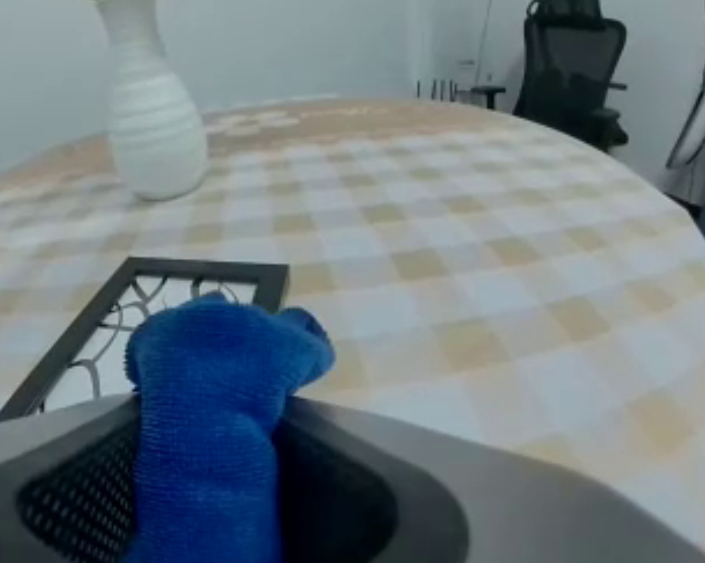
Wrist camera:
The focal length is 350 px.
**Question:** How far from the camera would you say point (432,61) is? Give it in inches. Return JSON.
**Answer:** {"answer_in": 82.1}

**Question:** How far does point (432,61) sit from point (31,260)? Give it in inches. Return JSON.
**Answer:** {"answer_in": 97.4}

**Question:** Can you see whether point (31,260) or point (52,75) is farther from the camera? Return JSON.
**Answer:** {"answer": "point (52,75)"}

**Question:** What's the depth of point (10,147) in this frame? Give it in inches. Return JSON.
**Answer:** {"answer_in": 26.9}

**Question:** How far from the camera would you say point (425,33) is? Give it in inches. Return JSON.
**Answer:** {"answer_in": 76.4}

